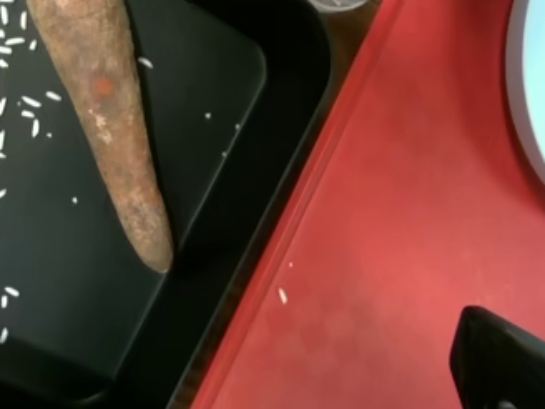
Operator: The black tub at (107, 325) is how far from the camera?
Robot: 8.5 inches.
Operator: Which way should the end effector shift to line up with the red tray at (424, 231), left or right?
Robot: Right.
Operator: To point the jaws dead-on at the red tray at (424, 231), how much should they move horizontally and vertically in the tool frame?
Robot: 4.1 inches to the right, 2.8 inches down.
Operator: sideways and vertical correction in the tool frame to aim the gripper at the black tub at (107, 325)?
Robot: 1.4 inches to the left, 3.4 inches down.
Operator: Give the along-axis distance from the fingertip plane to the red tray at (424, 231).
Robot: 5.2 inches.
